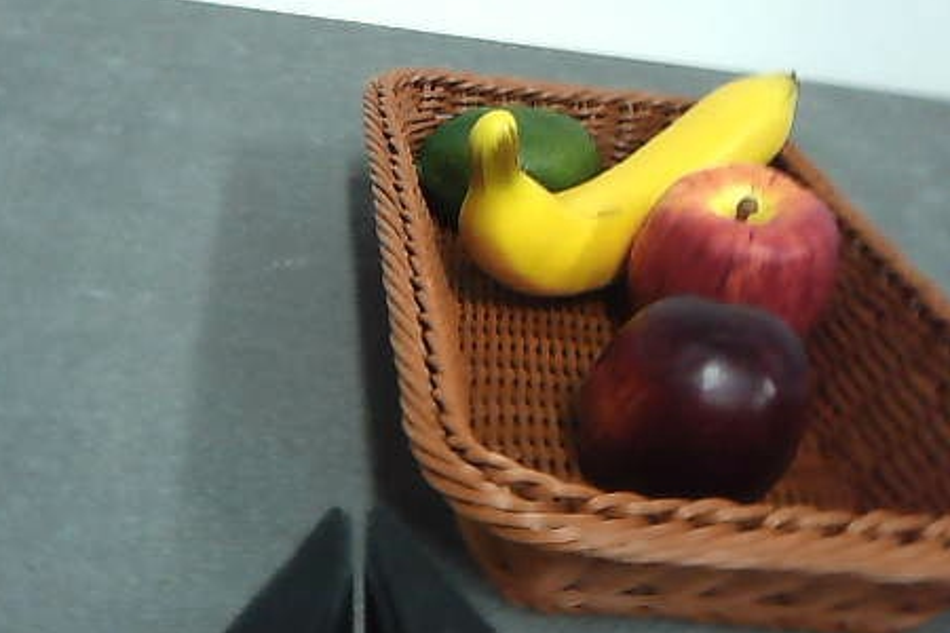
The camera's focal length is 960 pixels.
[INFO] side offset from the fingertips to the wicker basket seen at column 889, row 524: 121 millimeters right
[INFO] range to the banana from gripper tips: 241 millimeters
[INFO] the apple seen at column 735, row 235 ahead of fingertips along the gripper's axis: 208 millimeters
[INFO] fingertip plane to the wicker basket: 86 millimeters
